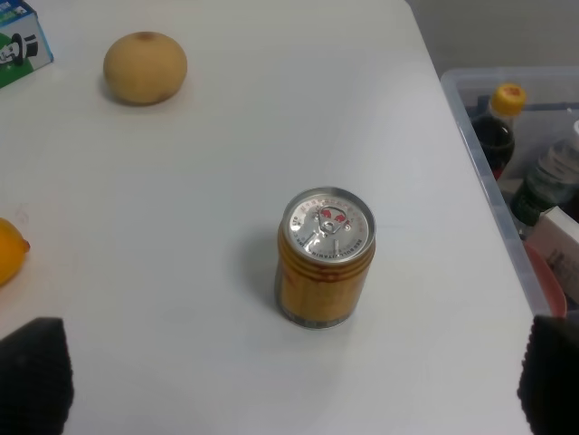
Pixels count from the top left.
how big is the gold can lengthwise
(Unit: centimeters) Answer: 10.3 cm.
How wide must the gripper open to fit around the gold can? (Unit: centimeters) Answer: 6.1 cm.
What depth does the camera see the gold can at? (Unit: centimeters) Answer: 33.5 cm.
